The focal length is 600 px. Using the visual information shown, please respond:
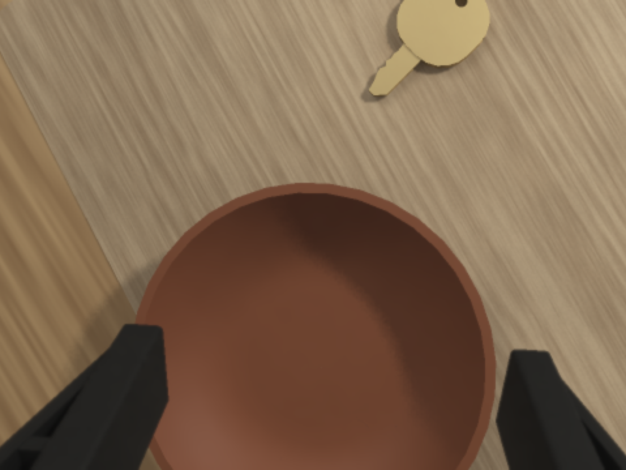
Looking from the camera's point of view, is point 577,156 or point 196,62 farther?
point 196,62

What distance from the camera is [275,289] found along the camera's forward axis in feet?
0.648

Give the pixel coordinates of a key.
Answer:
(432,38)

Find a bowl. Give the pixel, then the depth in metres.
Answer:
[318,338], 0.195 metres

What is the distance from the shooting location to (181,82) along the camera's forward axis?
20.8 cm

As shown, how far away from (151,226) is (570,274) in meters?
0.140

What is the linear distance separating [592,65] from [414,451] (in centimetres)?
13.4

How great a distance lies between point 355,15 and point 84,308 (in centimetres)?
13.7

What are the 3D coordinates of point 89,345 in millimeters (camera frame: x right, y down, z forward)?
(-77, 38, 213)

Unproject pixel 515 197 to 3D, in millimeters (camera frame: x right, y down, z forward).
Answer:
(65, -12, 189)

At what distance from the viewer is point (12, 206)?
0.218m

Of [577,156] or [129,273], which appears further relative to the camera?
[129,273]

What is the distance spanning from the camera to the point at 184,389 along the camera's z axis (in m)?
0.195

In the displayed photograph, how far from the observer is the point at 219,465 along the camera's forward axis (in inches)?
7.52

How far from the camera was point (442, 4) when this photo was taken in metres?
0.190

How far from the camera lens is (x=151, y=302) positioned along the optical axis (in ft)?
0.609

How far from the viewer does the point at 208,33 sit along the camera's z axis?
0.206 m

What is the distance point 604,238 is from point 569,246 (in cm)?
1.1
